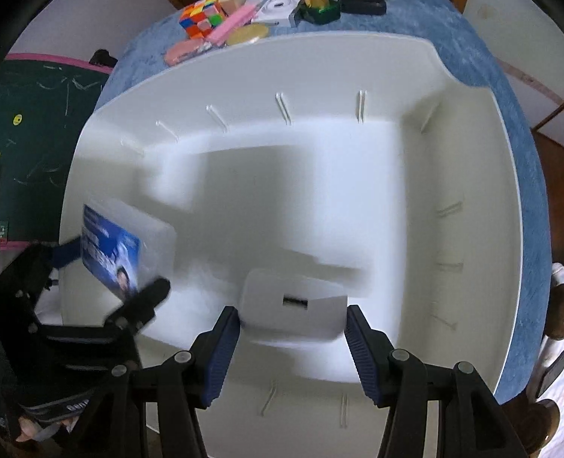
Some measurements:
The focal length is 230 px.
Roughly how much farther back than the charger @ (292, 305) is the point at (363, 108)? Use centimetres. about 4.0 centimeters
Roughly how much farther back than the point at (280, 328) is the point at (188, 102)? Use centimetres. about 5.0 centimeters
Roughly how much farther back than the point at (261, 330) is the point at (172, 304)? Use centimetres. about 8.5 centimeters
